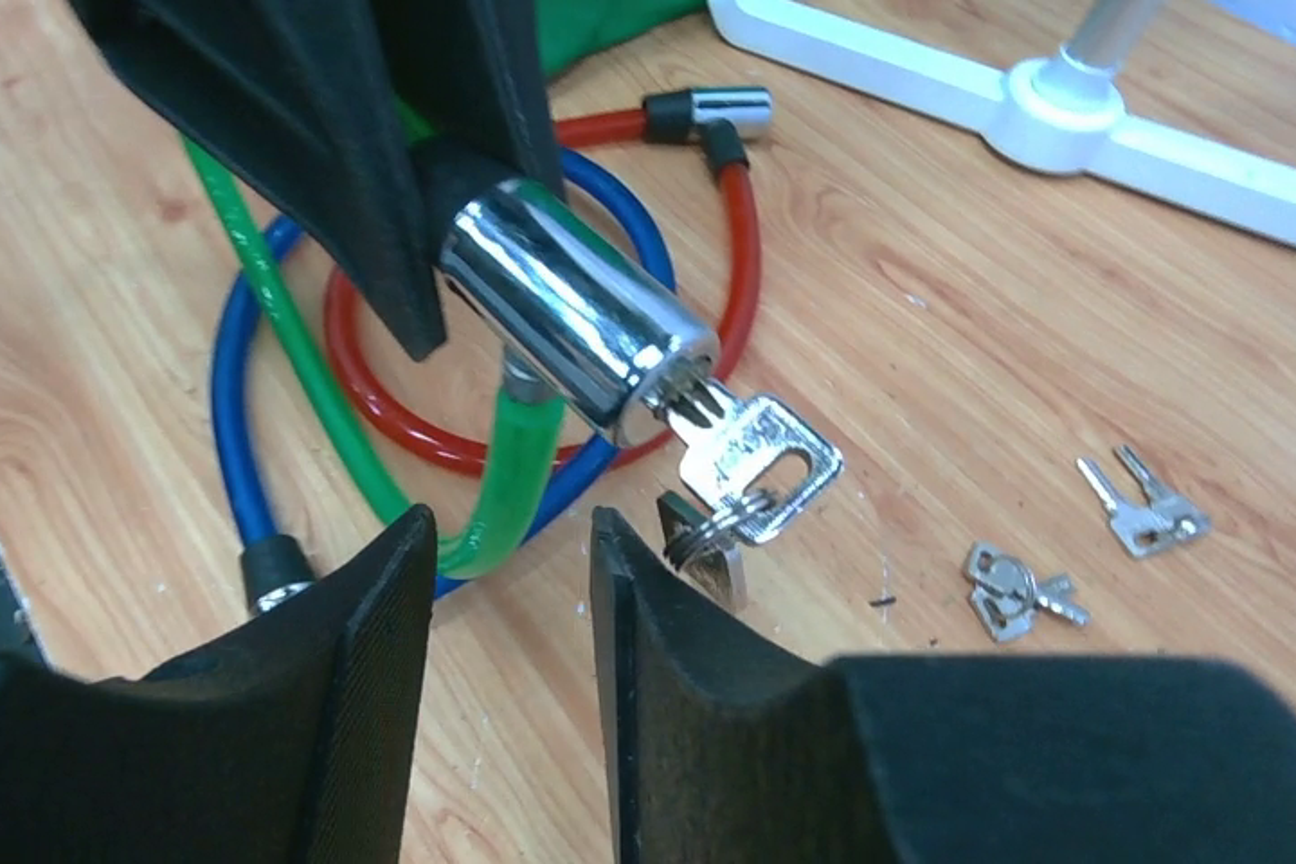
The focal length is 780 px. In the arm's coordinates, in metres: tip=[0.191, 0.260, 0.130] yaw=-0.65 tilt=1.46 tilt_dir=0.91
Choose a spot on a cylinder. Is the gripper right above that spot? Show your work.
Cylinder: pixel (602, 332)
Where the gripper would land: (514, 528)
Error right in the picture ~ 0.009 m
Error up in the picture ~ 0.001 m
Picture right, in the arm's axes = (cos(yaw), sin(yaw)) = (cos(-0.65), sin(-0.65)) = (0.796, -0.605)
Picture up, in the arm's axes = (-sin(yaw), cos(yaw)) = (0.605, 0.796)
Move = error right * picture right + error up * picture up = 0.009 * (0.796, -0.605) + 0.001 * (0.605, 0.796) = (0.008, -0.005) m
Goal = tip + move = (0.191, 0.260) + (0.008, -0.005) = (0.199, 0.255) m
Length of the move = sqrt(0.008**2 + (-0.005)**2) = 0.009 m
Lined up (within 0.02 m)? 0.009 < 0.02, so yes
